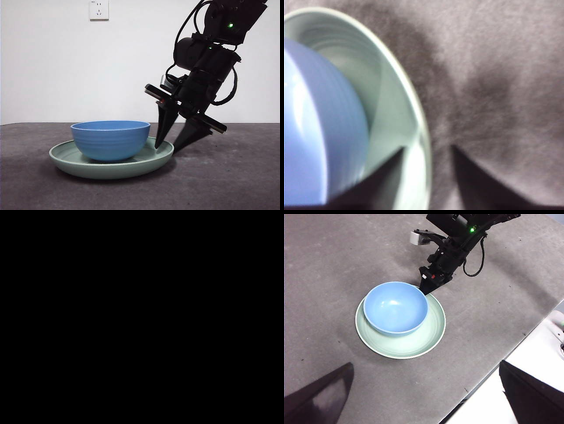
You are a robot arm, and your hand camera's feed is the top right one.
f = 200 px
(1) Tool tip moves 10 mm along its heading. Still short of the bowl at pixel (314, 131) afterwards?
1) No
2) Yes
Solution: 2
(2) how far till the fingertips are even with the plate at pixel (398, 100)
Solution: 0.8 cm
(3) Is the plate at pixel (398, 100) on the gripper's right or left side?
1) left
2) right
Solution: 1
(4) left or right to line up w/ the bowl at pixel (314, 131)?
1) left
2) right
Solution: 1
